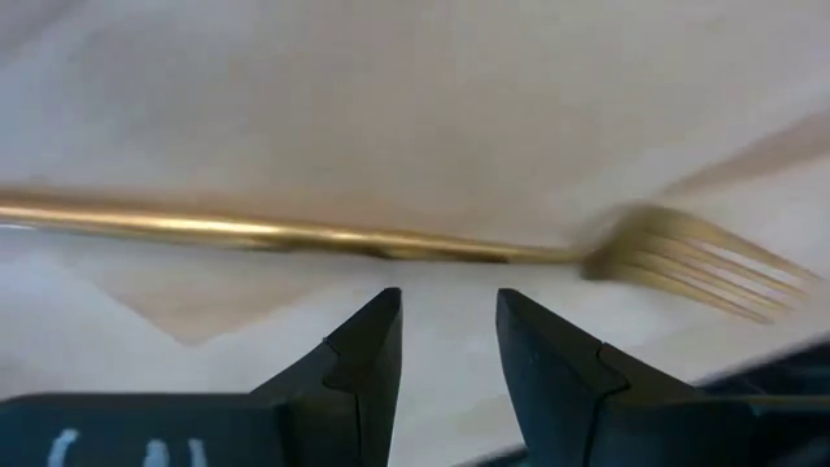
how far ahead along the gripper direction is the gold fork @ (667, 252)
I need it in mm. 32 millimeters along the approach axis.
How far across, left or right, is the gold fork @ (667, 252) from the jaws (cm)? It comes to 7.2 centimeters right.
